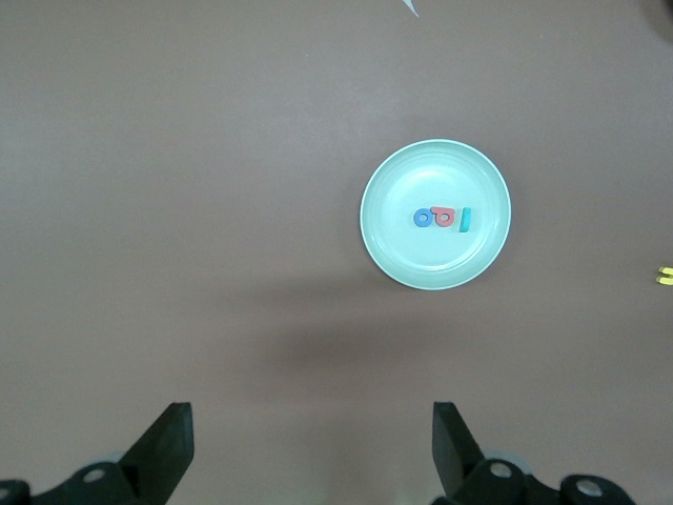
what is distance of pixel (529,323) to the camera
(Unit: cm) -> Approximately 58.0 cm.
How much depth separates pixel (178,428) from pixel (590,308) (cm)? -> Approximately 43.8 cm.
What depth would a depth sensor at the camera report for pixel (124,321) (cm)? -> Approximately 59.0 cm.
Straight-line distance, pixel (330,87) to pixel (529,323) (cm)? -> Approximately 42.7 cm.
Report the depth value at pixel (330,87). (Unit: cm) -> Approximately 53.2 cm.
